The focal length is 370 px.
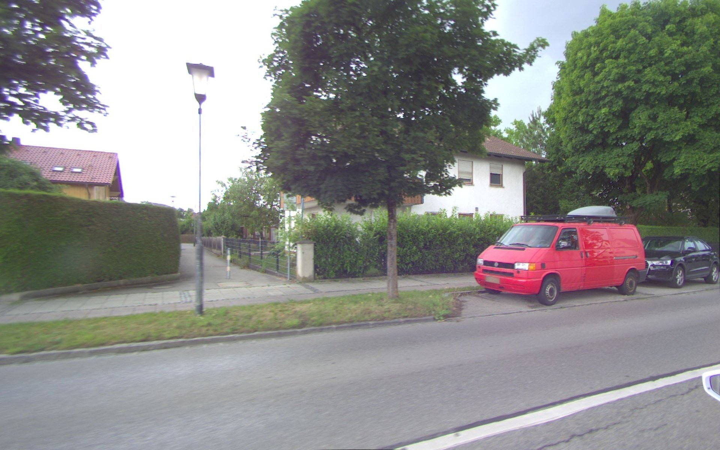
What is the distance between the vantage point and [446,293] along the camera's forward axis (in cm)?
862

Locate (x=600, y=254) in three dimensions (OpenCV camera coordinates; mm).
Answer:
(6016, 638, 9357)

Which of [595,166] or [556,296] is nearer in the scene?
[556,296]

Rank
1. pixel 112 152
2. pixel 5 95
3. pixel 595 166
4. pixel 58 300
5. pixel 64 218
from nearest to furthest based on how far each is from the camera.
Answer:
pixel 5 95 → pixel 58 300 → pixel 64 218 → pixel 595 166 → pixel 112 152

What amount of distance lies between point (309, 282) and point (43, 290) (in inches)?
235

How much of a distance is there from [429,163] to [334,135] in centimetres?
238

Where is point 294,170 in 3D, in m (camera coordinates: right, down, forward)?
(-1.25, -1.01, 6.81)

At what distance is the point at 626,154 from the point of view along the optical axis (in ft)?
61.2

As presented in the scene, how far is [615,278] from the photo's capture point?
9.81m

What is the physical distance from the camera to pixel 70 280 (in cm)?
876

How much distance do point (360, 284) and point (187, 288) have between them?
171 inches

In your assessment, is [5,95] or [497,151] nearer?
[5,95]

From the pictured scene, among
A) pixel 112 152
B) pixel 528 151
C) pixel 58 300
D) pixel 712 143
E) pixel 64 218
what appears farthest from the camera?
pixel 112 152

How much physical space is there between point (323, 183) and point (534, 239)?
6.53m

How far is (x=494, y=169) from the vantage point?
69.7 ft

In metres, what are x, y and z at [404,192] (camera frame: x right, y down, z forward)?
(0.97, -0.78, 8.60)

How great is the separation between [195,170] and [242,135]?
132 cm

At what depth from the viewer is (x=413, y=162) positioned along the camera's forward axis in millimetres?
7002

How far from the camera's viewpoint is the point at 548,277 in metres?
8.58

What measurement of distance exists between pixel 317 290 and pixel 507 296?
15.1 ft

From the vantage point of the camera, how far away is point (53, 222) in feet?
27.2

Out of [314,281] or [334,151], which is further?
[314,281]

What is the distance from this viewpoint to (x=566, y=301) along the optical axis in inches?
332
